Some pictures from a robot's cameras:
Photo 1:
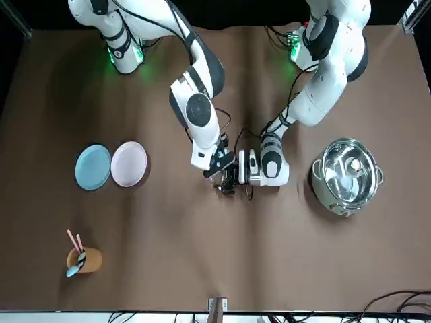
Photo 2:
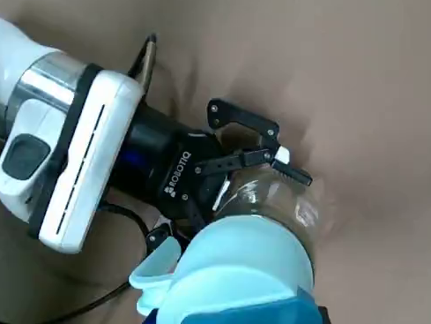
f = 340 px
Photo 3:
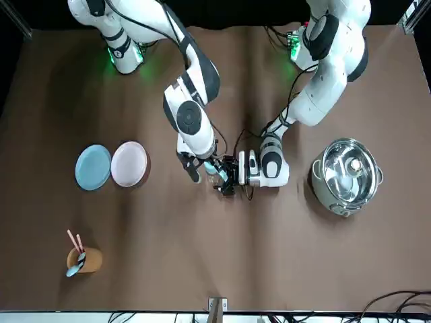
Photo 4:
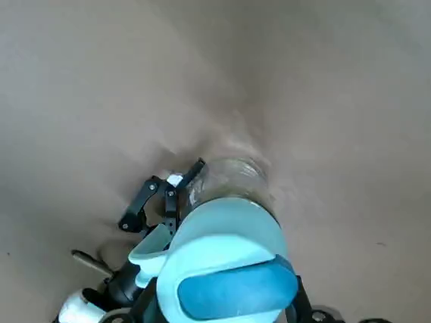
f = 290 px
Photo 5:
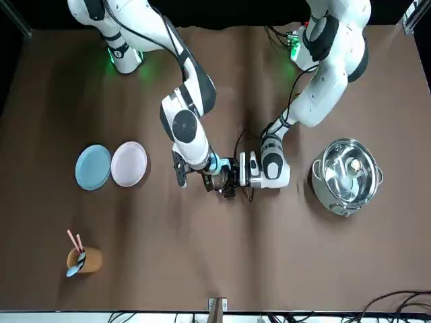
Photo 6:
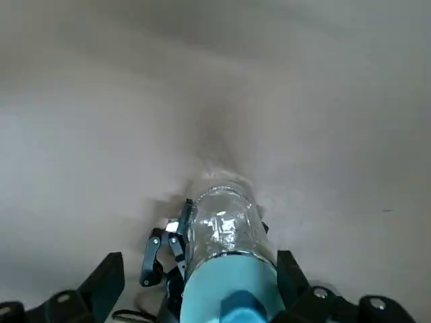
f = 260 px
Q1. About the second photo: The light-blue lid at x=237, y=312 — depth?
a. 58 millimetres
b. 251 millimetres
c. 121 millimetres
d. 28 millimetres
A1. c

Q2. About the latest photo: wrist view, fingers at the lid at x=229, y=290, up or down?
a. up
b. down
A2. b

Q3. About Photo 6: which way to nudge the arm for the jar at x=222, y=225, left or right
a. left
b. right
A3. b

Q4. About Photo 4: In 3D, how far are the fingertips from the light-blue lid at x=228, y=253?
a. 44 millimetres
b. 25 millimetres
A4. a

